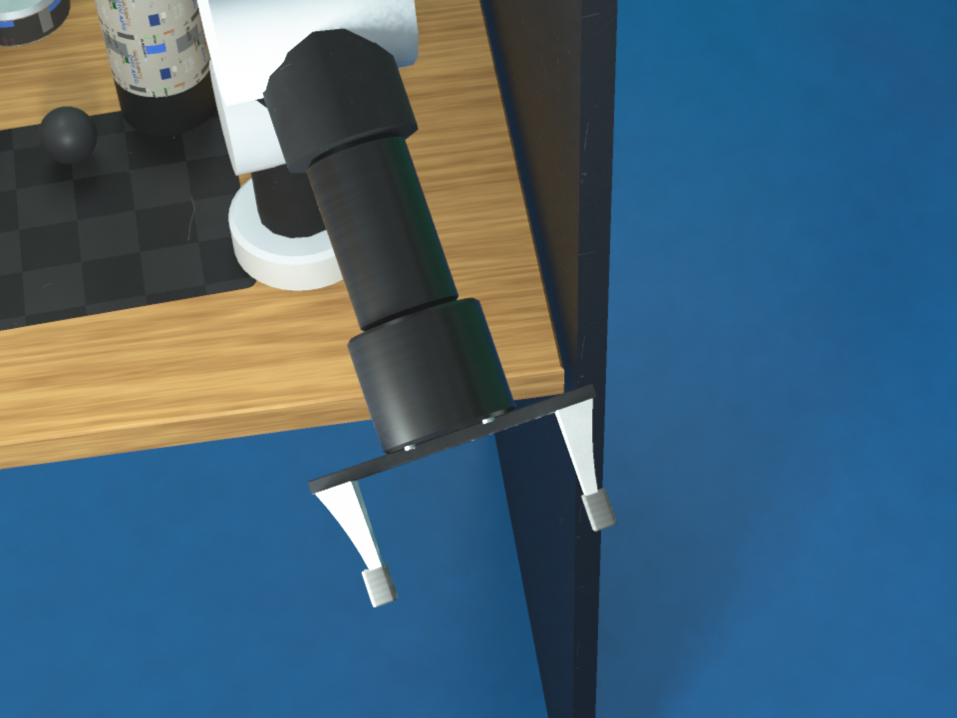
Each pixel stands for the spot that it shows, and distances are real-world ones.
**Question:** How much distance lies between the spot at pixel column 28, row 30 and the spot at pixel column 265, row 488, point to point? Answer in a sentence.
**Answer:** The real-world distance between the spot at pixel column 28, row 30 and the spot at pixel column 265, row 488 is approximately 0.73 m.

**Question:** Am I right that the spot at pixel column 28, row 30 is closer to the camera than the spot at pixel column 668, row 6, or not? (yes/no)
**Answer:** Yes.

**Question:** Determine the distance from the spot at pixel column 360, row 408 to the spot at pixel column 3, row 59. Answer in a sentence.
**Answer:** Between the spot at pixel column 360, row 408 and the spot at pixel column 3, row 59, the distance is 0.45 m.

